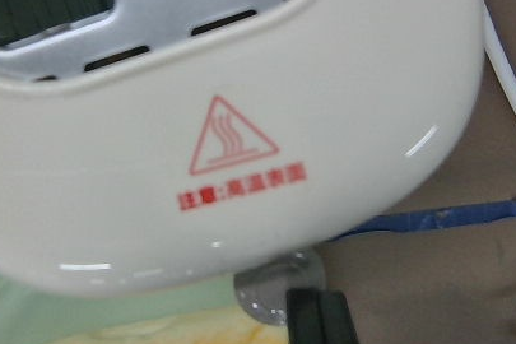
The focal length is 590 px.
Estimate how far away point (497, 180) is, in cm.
27.6
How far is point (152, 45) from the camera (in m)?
0.114
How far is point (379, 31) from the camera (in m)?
0.112
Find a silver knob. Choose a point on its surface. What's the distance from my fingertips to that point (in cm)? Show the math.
Where the fingertips would meet: at (314, 332), depth ≈ 16.0 cm
Silver knob: at (270, 293), depth ≈ 14.5 cm
Forward = object depth − fingertip depth = 14.5 − 16.0 = -1.5 cm
Right of the fingertips ≈ -1.2 cm
Down from the fingertips ≈ -1.5 cm
Distance = √(forward² + right² + down²) = √((-1.5)² + (-1.2)² + (-1.5)²) = 2.4 cm
